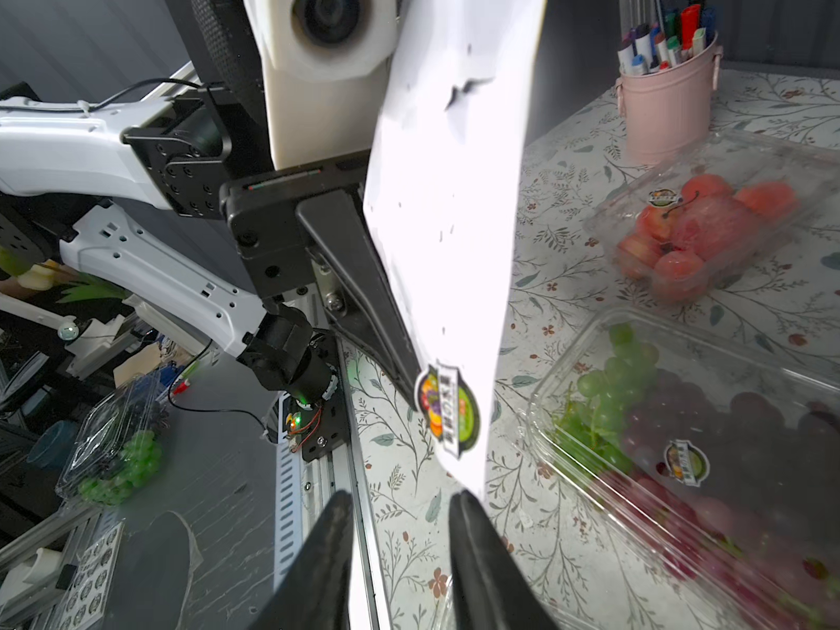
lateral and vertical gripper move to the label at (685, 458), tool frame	16.0 centimetres to the right; 7.4 centimetres down
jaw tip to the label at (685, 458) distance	19.6 centimetres
